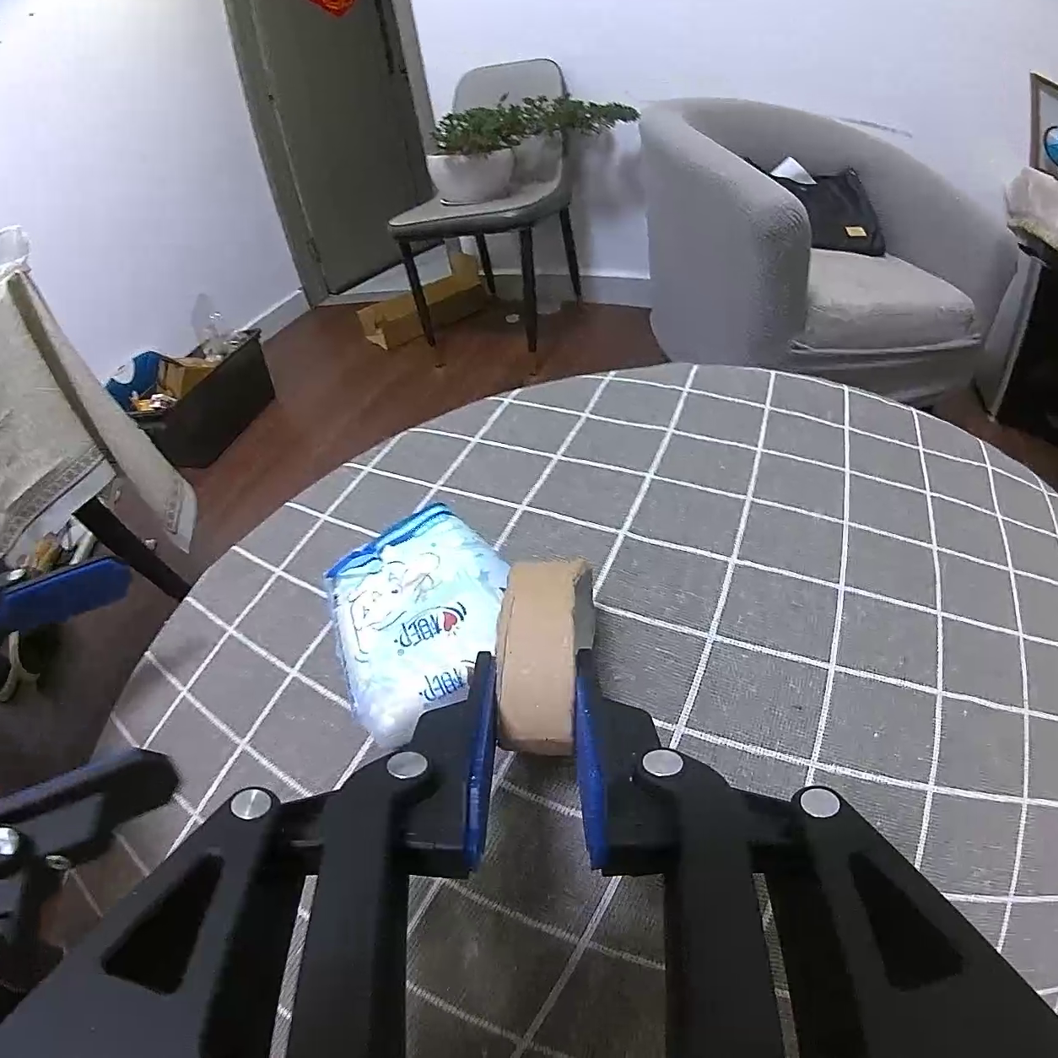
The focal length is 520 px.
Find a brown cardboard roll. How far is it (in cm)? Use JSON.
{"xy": [546, 622], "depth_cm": 11.5}
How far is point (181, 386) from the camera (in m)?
1.158
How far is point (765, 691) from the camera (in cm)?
13.6
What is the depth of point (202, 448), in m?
1.219
